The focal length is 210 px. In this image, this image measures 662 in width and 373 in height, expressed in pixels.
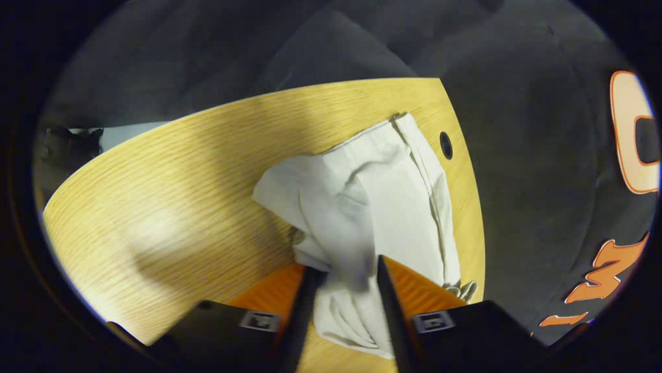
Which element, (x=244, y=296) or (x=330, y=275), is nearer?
(x=244, y=296)

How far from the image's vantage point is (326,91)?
0.17 m

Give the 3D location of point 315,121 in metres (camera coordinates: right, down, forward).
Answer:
(-0.014, -0.061, 0.164)

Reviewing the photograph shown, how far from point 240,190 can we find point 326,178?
0.202 ft

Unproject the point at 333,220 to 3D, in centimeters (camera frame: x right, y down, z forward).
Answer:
(0.2, 2.5, 13.4)

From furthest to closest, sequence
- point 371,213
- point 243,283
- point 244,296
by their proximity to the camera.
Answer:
point 371,213
point 243,283
point 244,296

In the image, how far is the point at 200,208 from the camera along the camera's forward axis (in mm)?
107

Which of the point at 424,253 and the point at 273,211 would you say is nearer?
the point at 273,211

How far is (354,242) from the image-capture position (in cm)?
13.8

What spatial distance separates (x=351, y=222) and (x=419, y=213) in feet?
0.37

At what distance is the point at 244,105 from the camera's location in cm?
12.9

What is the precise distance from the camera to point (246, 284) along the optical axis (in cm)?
11.5

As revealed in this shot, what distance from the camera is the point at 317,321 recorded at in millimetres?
125

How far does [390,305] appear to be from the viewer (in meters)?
0.08

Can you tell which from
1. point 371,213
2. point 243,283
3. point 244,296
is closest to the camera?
point 244,296

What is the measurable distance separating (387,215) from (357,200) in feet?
0.15

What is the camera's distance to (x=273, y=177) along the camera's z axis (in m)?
0.13

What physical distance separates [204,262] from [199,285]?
0.02 metres

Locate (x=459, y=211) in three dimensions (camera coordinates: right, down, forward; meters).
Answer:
(0.230, 0.056, 0.321)

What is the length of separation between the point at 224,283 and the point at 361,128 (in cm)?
19.0

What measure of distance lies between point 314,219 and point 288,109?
0.10 m

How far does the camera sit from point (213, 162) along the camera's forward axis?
11.5 centimetres
